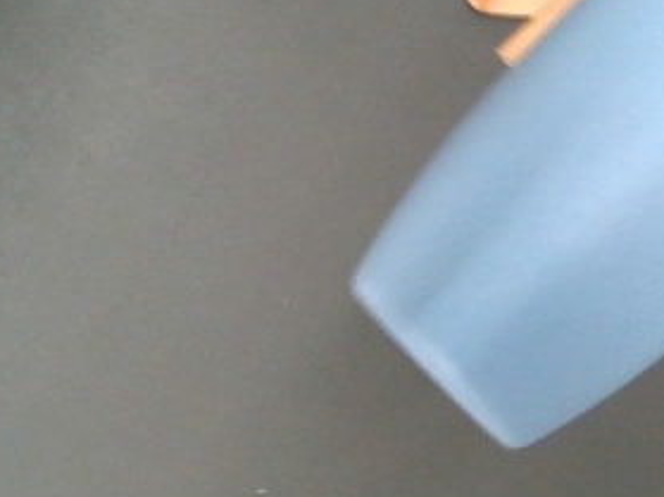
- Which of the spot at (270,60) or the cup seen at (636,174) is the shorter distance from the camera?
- The cup seen at (636,174).
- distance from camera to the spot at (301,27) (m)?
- 0.50 metres.
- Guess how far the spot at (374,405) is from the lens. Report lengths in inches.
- 24 inches.
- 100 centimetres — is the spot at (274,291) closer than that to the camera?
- Yes.
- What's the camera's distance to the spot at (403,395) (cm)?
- 61 centimetres.
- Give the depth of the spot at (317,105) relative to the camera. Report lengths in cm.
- 52 centimetres.
